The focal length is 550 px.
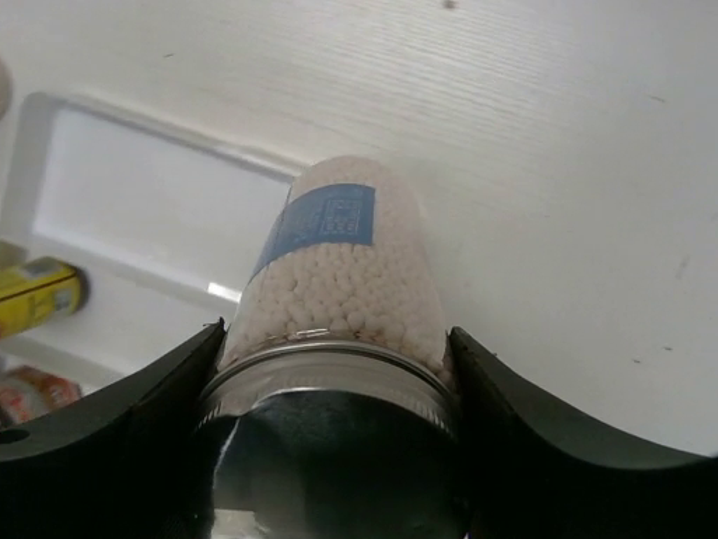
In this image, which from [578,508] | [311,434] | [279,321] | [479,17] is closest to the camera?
[578,508]

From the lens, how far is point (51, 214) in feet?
1.268

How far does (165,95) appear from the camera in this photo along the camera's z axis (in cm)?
36.7

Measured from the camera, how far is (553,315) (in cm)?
37.1

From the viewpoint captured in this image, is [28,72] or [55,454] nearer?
[55,454]

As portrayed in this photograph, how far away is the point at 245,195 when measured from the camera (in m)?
0.371

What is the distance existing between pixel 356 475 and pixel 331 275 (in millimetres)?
47

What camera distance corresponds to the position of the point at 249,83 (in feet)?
1.184

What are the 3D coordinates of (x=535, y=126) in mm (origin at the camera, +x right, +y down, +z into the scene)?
(113, -91, 350)

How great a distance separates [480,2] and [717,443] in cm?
33.7

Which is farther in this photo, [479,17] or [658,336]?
[658,336]

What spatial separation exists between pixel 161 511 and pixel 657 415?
376 millimetres

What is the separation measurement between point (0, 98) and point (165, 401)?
1.225 ft

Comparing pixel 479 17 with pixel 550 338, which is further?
pixel 550 338

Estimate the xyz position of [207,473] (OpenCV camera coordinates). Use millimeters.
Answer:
(-26, 36, 95)

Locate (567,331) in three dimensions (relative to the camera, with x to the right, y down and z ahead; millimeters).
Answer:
(142, 42, 372)

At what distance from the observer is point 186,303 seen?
0.388m

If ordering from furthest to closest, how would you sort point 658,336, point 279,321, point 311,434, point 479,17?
point 658,336, point 479,17, point 279,321, point 311,434

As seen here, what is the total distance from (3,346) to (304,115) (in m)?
0.283

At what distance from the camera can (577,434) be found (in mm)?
76

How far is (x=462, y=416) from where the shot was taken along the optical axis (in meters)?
0.105

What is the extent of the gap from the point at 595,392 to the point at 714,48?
0.759 ft

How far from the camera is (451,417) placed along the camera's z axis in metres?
0.100
